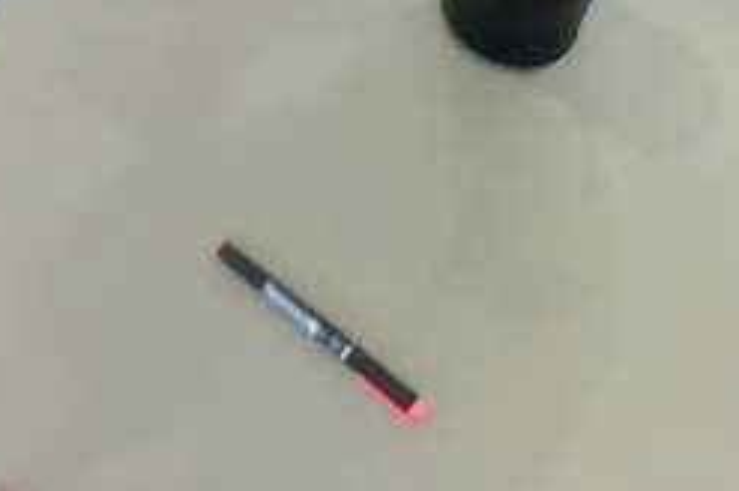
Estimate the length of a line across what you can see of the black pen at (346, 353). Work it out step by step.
Physical span ≈ 13.5 cm
Opposite edges: (217, 249), (424, 417)
Span in pixels = √((424 - 217)² + (417 - 249)²) = 267 px
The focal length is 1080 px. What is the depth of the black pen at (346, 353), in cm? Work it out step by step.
Distance = focal length × physical span / span in pixels = 1080 × 13.5 / 267 = 54.6 cm
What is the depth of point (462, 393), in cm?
54.6
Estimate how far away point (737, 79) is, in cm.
60.0
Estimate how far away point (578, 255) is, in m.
0.567
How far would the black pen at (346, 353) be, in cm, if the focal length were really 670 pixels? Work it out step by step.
Distance = focal length × physical span / span in pixels = 670 × 13.5 / 267 = 33.9 cm
